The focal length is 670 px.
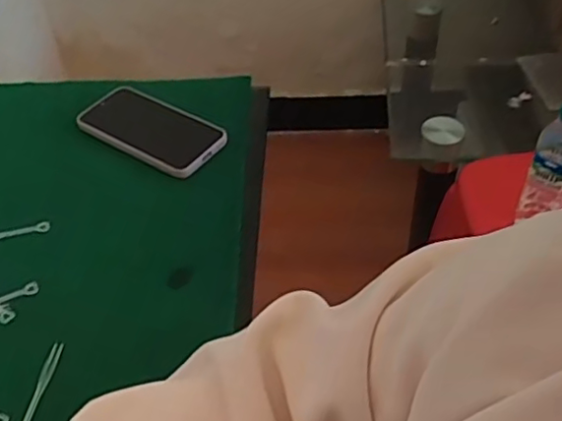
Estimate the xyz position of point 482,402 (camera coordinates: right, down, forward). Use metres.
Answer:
(0.090, 0.086, 0.297)

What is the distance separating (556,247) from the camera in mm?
285

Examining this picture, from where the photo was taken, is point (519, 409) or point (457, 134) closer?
point (519, 409)

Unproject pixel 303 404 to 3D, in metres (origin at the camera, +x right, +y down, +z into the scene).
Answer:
(0.013, 0.114, 0.393)

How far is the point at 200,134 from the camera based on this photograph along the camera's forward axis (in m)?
0.71

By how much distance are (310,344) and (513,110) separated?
964mm

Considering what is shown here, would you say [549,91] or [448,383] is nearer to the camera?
[448,383]

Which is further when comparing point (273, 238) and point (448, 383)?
point (273, 238)

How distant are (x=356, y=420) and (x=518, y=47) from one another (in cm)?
112.4

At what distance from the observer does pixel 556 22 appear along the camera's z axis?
4.245ft

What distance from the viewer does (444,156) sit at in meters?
1.15

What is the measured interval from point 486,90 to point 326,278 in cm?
58.2

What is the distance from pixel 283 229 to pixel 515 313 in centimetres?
126.4

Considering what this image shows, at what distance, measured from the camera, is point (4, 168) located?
685mm

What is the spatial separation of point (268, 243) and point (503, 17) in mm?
702

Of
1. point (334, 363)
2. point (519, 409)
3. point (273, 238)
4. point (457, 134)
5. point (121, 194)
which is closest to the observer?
point (519, 409)

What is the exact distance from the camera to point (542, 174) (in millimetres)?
877

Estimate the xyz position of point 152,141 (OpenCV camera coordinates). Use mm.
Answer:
(-139, -75, 729)

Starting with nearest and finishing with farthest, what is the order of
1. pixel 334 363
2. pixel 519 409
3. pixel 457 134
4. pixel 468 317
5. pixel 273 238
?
pixel 519 409, pixel 468 317, pixel 334 363, pixel 457 134, pixel 273 238

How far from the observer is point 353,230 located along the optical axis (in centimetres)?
154.9

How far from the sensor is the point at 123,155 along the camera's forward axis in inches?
27.99

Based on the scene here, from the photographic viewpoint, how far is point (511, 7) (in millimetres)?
1320

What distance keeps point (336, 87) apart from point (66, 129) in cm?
108.8
